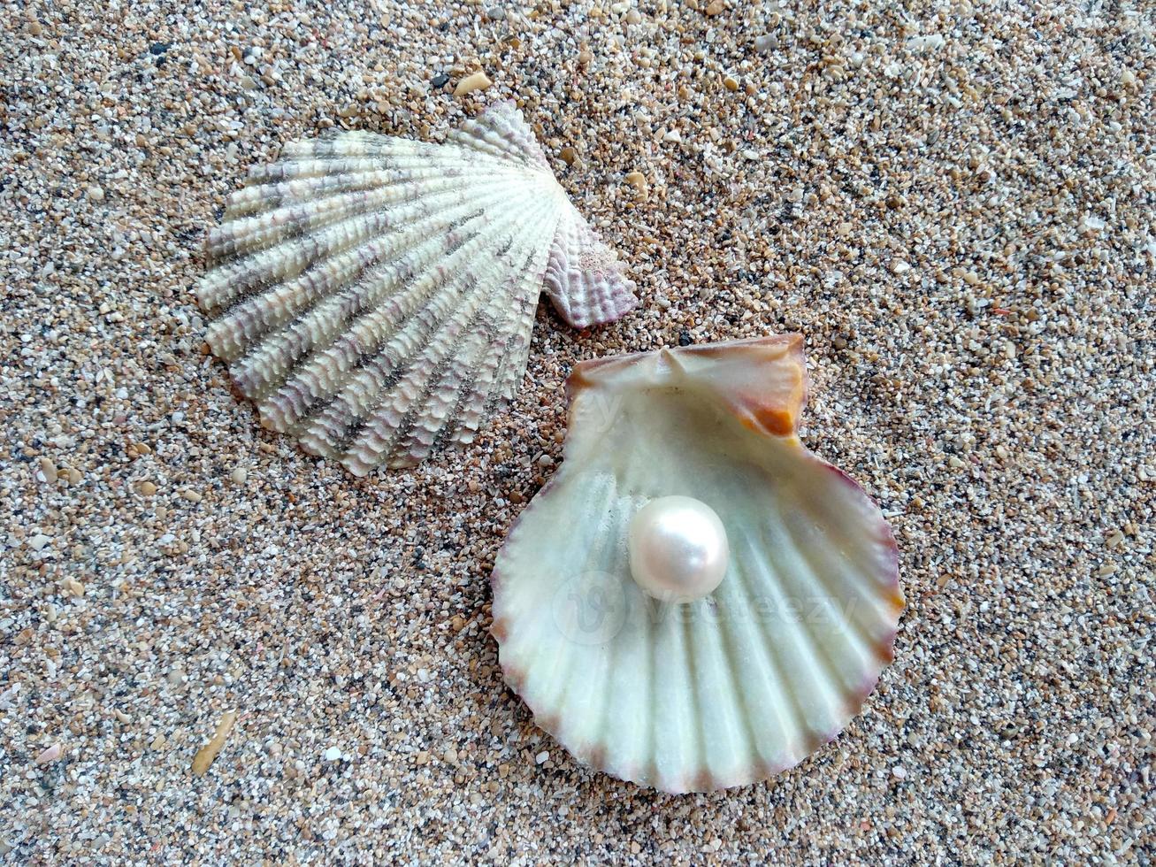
Give the depth of the pearl at (677, 549) relative to the camera. (Unit: inches) Round it. Answer in JSON.
Answer:
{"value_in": 3}
What's the z-distance of the seashell at (684, 630) from the camera? (Unit: inches) Round it. Answer in JSON.
Answer:
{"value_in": 4}
What distance is the spot at (1068, 518) from the camera at? (Unit: inches) Round it. Answer in JSON.
Answer:
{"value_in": 4}
depth from camera for the spot at (1033, 280)
(Unit: inches) Round it. Answer in JSON.
Answer:
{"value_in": 4}
Distance of the spot at (141, 94) from the lens? (Unit: inches) Round it. Answer in JSON.
Answer:
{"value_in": 4}
Along the viewing direction, how far away is the spot at (356, 505)? (Unit: inches) Round it. Answer in JSON.
Answer:
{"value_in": 4}
